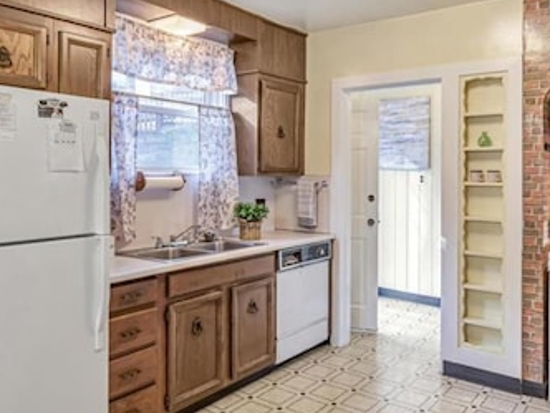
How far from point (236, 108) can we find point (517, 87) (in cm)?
203

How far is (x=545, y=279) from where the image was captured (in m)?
3.00

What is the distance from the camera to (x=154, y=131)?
335 cm

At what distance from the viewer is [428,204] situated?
4.94 metres

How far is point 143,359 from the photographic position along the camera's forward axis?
2676mm

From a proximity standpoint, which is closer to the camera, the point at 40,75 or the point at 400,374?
the point at 40,75

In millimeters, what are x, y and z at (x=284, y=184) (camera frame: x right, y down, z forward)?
(96, -196, 4259)

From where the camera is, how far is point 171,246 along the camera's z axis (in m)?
3.43

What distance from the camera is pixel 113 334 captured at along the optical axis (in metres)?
2.53

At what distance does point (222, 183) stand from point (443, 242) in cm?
164

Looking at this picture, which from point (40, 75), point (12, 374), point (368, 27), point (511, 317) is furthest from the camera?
point (368, 27)

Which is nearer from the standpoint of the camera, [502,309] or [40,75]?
[40,75]

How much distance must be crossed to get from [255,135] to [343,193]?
86 cm

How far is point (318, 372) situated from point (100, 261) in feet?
6.60

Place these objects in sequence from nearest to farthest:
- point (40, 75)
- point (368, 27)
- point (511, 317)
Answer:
1. point (40, 75)
2. point (511, 317)
3. point (368, 27)

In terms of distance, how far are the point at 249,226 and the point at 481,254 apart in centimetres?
168

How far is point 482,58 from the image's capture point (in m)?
3.10

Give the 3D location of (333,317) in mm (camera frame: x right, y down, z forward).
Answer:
(500, 903, 4029)

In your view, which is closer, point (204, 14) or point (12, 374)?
point (12, 374)

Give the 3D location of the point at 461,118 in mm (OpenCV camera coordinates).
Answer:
(1292, -608, 3212)

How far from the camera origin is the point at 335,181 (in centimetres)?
392

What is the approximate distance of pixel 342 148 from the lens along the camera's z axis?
390cm

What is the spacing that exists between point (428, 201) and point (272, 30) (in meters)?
2.42
